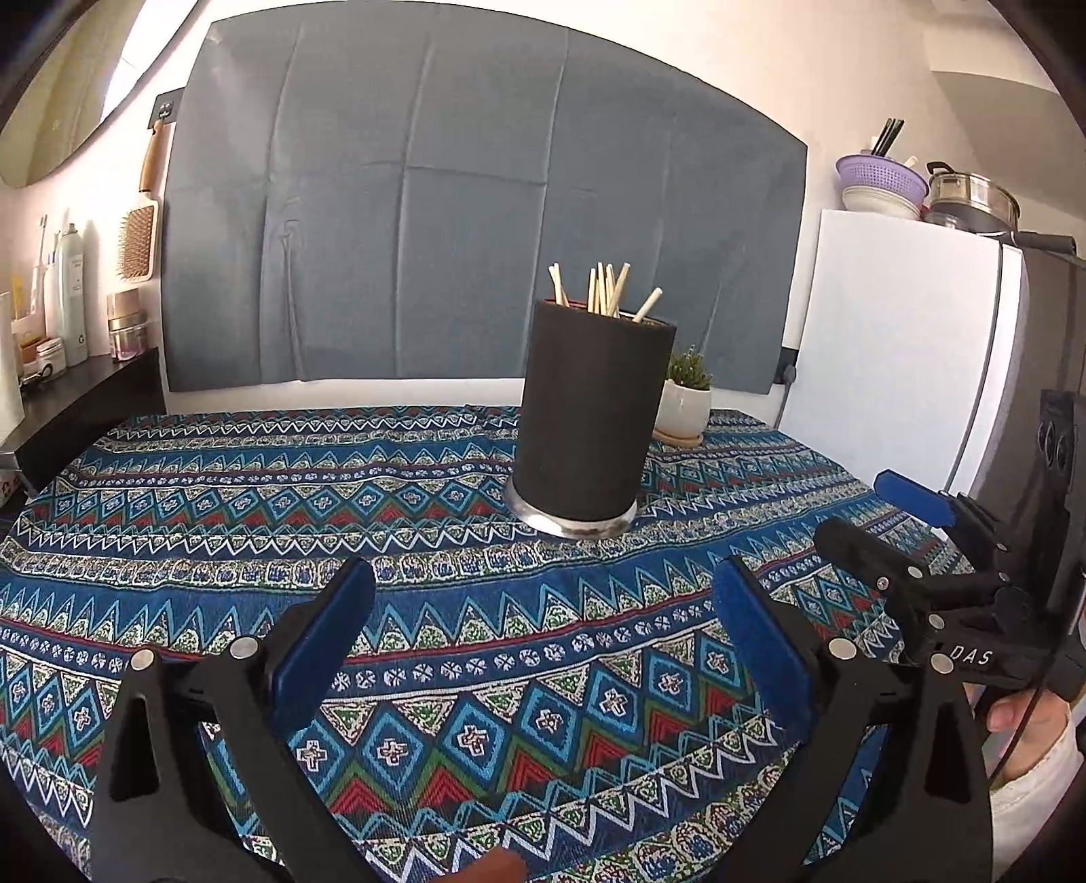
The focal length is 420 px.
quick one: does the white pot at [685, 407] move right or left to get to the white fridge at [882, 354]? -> Right.
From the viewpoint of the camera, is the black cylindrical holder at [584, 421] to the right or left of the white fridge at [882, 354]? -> Left.
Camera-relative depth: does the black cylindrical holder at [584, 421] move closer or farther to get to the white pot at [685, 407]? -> Farther.
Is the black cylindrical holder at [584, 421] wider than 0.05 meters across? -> Yes.
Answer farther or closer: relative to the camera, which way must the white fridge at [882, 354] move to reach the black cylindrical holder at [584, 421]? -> Closer.
